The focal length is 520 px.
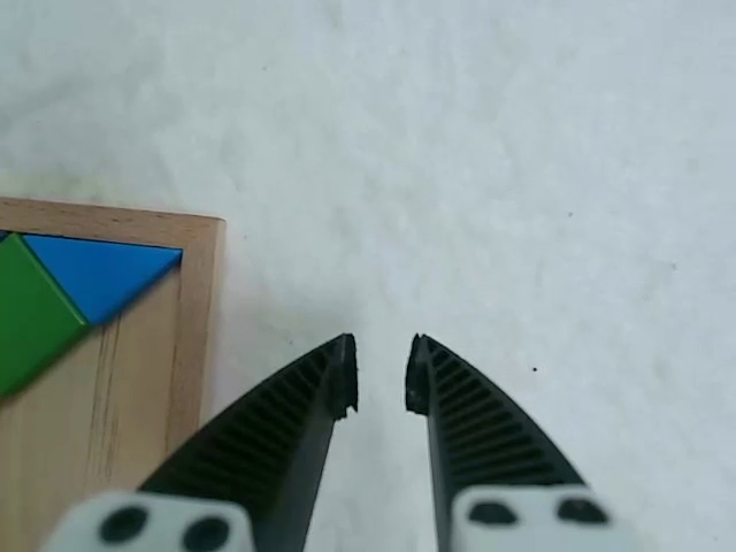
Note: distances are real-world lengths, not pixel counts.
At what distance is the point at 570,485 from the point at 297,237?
0.104 meters

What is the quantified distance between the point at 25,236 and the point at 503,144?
0.142 meters

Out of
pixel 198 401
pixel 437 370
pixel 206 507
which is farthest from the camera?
pixel 198 401

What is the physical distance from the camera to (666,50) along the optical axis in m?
0.157

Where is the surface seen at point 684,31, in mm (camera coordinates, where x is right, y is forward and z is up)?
(92, 157, 74)

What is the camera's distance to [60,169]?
0.159m

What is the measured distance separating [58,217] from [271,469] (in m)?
0.110

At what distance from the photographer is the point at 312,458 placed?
101mm

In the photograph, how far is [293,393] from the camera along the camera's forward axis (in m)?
0.107

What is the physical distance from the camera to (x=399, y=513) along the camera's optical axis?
0.156 m

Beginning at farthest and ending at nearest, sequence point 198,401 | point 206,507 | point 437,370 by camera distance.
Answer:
point 198,401 → point 437,370 → point 206,507

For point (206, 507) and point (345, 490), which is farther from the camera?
point (345, 490)

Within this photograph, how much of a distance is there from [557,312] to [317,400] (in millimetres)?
84

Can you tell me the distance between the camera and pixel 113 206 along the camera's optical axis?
158mm

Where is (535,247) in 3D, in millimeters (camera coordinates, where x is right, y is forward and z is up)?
(46, 157, 9)

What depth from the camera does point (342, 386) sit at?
120 millimetres

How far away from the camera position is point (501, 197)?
157 millimetres

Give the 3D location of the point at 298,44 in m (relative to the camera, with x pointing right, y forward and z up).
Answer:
(-0.025, 0.159, 0.071)

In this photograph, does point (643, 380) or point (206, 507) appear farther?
point (643, 380)

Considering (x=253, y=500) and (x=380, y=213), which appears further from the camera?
(x=380, y=213)

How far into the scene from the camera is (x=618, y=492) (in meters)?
0.155

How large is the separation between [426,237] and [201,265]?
6.7cm

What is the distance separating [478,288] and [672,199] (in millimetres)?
63
